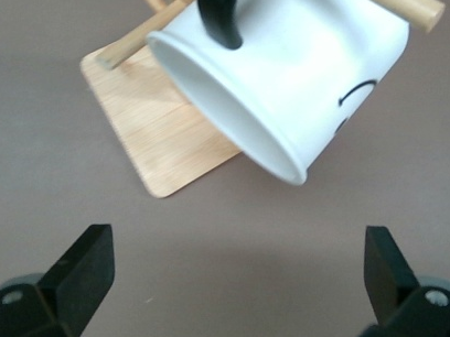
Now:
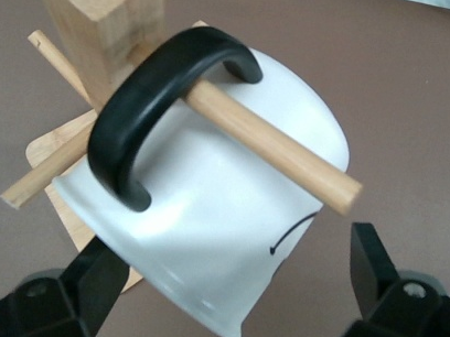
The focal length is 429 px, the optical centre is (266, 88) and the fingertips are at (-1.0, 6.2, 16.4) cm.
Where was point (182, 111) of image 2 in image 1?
out of view
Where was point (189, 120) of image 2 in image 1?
out of view
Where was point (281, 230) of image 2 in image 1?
[350, 84]
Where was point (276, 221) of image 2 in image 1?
[346, 74]
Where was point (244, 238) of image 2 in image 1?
[320, 83]
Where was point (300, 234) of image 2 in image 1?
[362, 98]
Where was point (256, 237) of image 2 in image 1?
[330, 84]
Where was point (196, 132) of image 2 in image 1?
out of view
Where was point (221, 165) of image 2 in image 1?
[304, 15]
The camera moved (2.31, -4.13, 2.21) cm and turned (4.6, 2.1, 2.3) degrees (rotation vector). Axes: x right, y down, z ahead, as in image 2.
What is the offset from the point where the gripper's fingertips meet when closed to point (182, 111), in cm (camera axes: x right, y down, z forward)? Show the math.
Same point in image 1: out of view, so can't triangulate
Estimated depth: about 14.9 cm
Right of the camera = (x - centre x) * depth / focal length = (182 - 266) * 14.9 / 429 = -2.9 cm
Down from the camera = (y - centre y) * depth / focal length = (111 - 88) * 14.9 / 429 = 0.8 cm
Offset = (right, down, depth) - fingertips = (-2.9, 0.8, 14.9) - (-1.0, 6.2, 16.4) = (-1.9, -5.4, -1.5) cm
Between the fingers? no
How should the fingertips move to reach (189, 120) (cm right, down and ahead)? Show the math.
Same point in image 1: out of view, so can't triangulate
Estimated depth: about 14.9 cm
Right of the camera = (x - centre x) * depth / focal length = (189 - 266) * 14.9 / 429 = -2.7 cm
Down from the camera = (y - centre y) * depth / focal length = (120 - 88) * 14.9 / 429 = 1.1 cm
Offset = (right, down, depth) - fingertips = (-2.7, 1.1, 14.9) - (-1.0, 6.2, 16.4) = (-1.7, -5.1, -1.5) cm
Between the fingers? no
